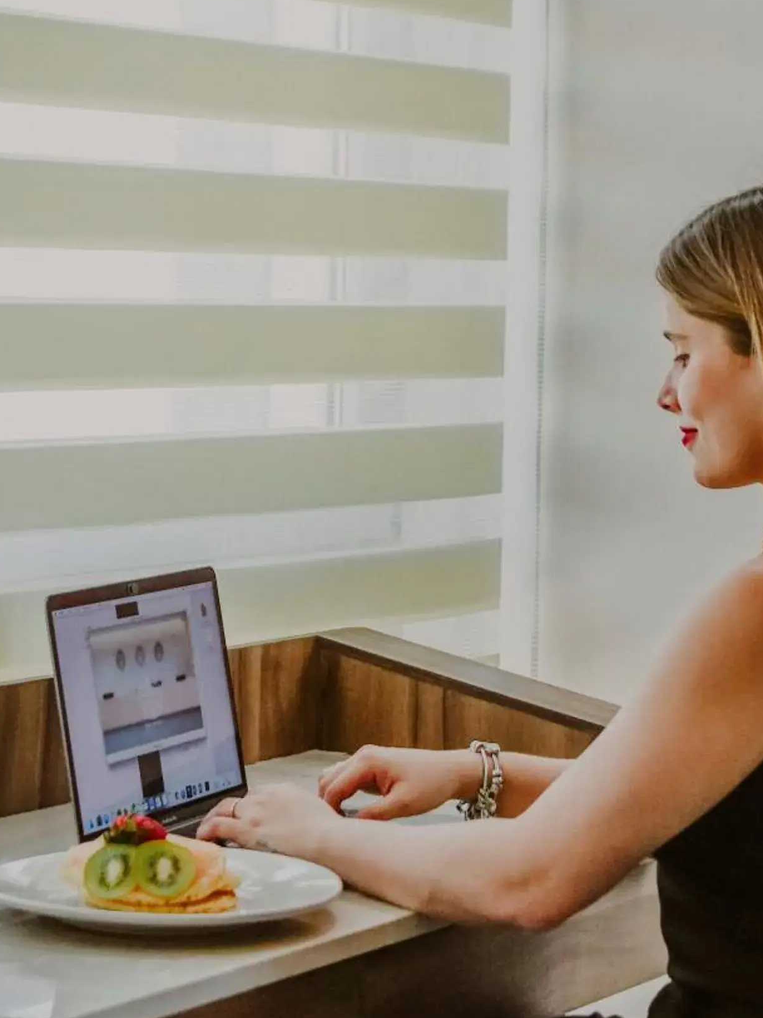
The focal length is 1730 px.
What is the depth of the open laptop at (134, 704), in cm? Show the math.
Endpoints: (138, 579), (175, 831)
True size ≈ 23.8 cm
Apparent size = √((175 - 138)² + (831 - 579)²) = 255 px
Distance from the camera = focal length × true size / apparent size = 1730 × 23.8 / 255 = 161.5 cm
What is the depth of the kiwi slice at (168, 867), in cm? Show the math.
Endpoints: (167, 837), (167, 904)
True size ≈ 5.2 cm
Apparent size = 904 - 837 = 67 px
Distance from the camera = focal length × true size / apparent size = 1730 × 5.2 / 67 = 134.3 cm
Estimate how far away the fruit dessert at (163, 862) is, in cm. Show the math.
Endpoints: (69, 866), (227, 868)
True size ≈ 12.3 cm
Apparent size = √((227 - 69)² + (868 - 866)²) = 158 px
Distance from the camera = focal length × true size / apparent size = 1730 × 12.3 / 158 = 134.7 cm
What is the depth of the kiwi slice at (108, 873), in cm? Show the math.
Endpoints: (105, 840), (105, 906)
True size ≈ 5.1 cm
Apparent size = 906 - 840 = 66 px
Distance from the camera = focal length × true size / apparent size = 1730 × 5.1 / 66 = 133.7 cm
